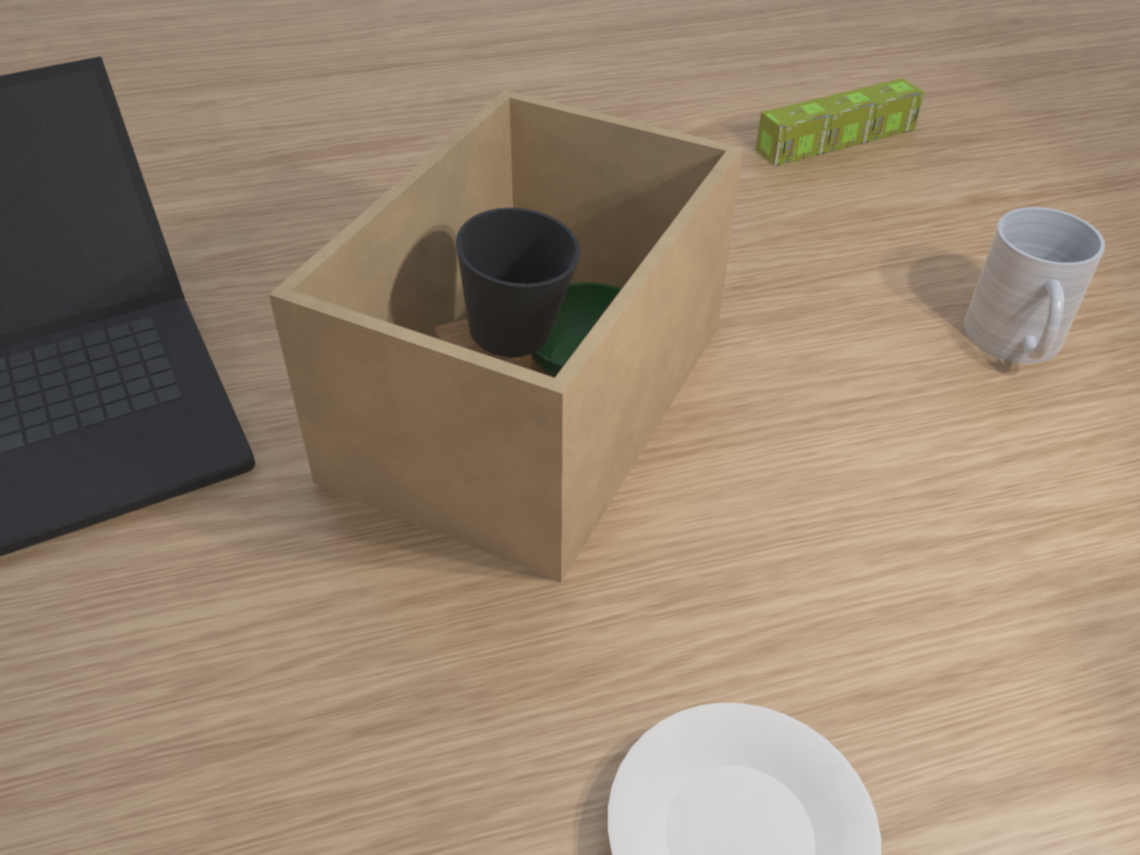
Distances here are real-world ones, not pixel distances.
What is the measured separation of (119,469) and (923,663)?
1.850ft

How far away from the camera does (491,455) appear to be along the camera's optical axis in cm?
64.1

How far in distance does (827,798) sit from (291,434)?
0.459 m

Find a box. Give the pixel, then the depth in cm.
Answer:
(838, 121), 107.7 cm

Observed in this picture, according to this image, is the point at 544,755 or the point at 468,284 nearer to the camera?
the point at 544,755

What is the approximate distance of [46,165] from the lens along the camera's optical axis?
2.735 ft

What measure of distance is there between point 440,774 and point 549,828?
0.070m

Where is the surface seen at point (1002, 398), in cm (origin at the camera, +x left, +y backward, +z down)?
(-34.3, -82.9, -2.3)

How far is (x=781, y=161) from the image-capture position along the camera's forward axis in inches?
42.44

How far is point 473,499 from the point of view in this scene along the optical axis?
0.679 metres

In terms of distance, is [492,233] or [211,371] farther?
[211,371]

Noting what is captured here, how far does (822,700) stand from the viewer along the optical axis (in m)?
0.633

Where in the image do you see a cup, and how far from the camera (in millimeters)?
(519, 260), 778 millimeters

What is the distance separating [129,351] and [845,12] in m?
1.000

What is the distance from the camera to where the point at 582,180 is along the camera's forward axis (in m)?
0.842

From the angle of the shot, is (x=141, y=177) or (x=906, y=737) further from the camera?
(x=141, y=177)

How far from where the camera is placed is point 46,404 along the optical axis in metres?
0.796

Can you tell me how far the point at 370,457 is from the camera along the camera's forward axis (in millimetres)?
702

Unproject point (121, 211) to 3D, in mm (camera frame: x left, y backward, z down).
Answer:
(370, -861, -178)
